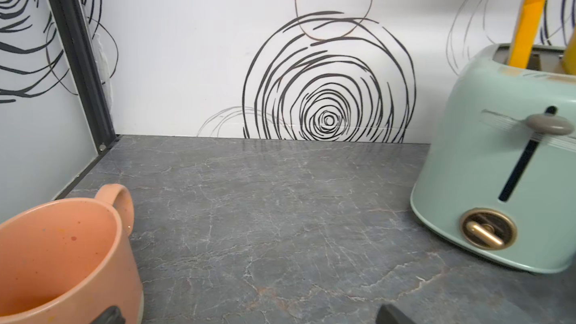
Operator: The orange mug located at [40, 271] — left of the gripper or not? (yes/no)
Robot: yes
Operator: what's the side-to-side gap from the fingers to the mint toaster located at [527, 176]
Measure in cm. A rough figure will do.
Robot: Should be 22 cm right.
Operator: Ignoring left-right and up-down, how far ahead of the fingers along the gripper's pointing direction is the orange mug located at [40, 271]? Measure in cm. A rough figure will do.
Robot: It's 8 cm.
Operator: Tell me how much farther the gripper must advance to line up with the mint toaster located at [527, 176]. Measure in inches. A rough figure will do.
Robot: Approx. 5 in.
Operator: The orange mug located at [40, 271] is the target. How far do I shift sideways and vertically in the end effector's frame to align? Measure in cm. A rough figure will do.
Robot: It's 15 cm left and 7 cm down in the gripper's frame.
